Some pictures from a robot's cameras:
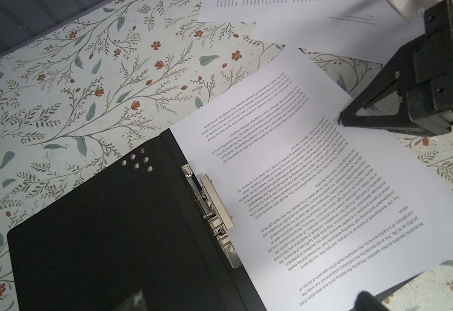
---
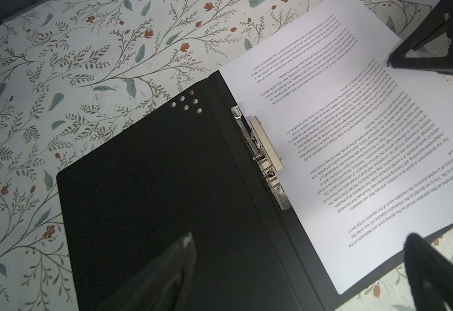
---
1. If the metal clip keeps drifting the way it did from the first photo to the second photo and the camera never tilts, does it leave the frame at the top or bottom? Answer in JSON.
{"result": "top"}
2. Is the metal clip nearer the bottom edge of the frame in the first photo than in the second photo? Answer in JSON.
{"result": "yes"}
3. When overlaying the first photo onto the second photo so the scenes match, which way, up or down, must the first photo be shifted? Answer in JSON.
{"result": "up"}
